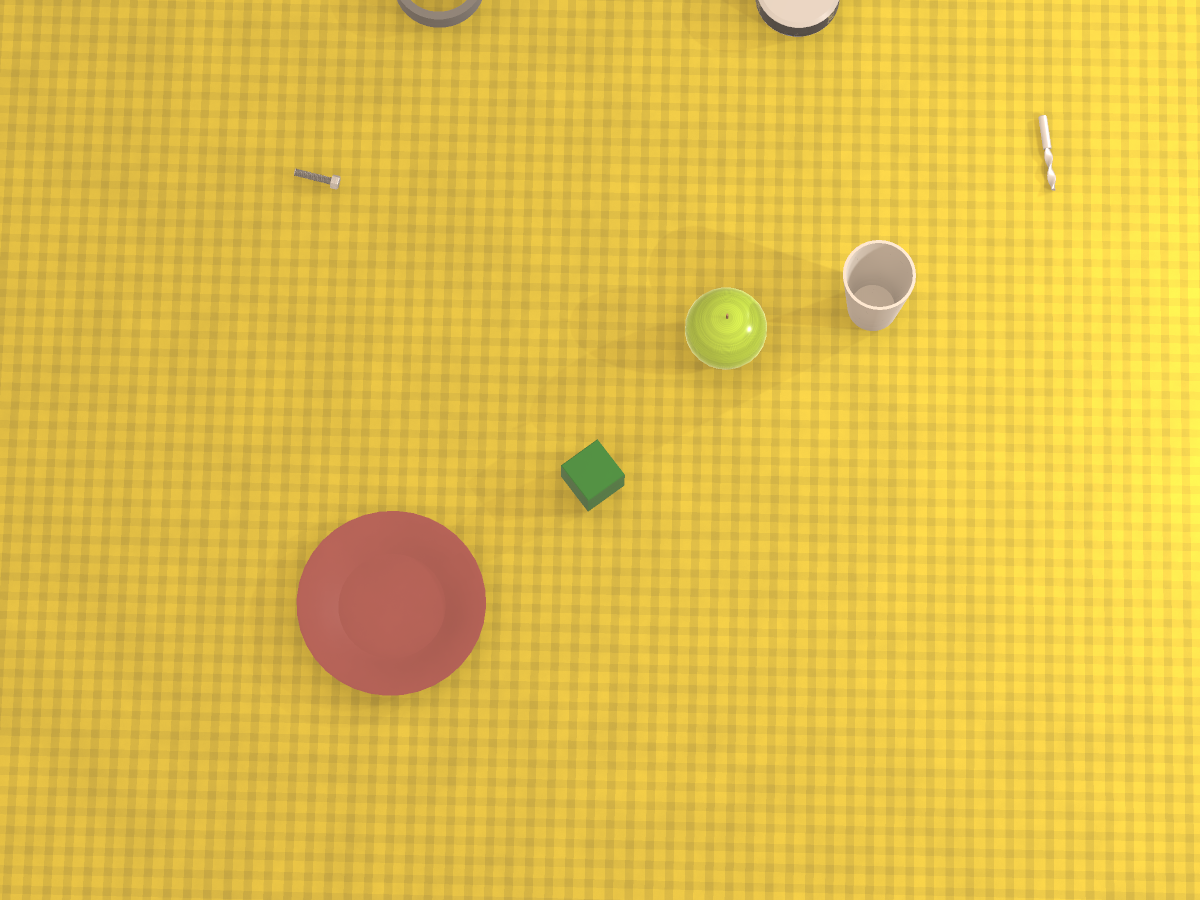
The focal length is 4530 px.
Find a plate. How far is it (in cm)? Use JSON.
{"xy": [391, 603], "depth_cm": 440.7}
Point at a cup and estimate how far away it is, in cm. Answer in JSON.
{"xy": [877, 283], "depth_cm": 448.7}
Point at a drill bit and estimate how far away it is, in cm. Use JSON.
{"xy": [1047, 148], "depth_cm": 452.6}
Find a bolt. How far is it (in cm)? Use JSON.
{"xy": [319, 178], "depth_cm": 451.3}
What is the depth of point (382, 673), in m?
4.382
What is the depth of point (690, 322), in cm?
442.7
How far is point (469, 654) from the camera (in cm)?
438.0
